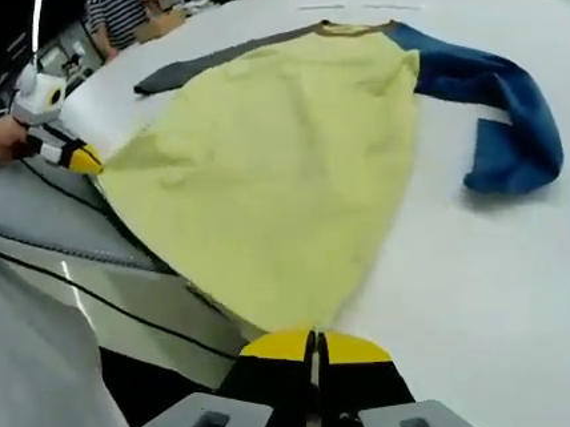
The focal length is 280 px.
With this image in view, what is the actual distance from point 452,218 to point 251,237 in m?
0.127

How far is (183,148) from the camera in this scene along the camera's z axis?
27.1 centimetres

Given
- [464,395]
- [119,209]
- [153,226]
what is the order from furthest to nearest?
[119,209] → [153,226] → [464,395]

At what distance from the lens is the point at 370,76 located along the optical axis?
0.815ft

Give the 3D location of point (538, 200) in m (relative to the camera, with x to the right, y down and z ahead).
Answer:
(0.166, -0.006, 0.130)

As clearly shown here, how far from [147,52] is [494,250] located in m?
1.145

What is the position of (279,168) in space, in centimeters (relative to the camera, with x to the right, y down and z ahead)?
(-0.5, -3.4, 21.4)

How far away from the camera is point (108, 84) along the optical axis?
0.757m

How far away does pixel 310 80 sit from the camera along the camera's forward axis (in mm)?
278

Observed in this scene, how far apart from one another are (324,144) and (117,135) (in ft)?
1.209

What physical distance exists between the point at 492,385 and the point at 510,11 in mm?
620

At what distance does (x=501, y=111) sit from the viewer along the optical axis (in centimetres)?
18.1

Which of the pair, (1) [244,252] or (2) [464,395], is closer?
(2) [464,395]

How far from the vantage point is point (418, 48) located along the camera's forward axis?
26.2 cm

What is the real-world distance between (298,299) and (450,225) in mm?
99

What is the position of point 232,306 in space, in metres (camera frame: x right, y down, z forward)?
(-0.031, 0.055, 0.157)

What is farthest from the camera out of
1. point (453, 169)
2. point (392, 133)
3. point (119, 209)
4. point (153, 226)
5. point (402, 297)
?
point (119, 209)

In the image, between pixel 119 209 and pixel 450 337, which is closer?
pixel 450 337

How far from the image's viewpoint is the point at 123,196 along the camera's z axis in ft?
0.879

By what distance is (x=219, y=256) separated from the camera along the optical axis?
0.182 m

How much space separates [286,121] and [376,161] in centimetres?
9.8

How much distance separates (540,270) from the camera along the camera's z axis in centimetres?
10.8

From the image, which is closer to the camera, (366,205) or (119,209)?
(366,205)
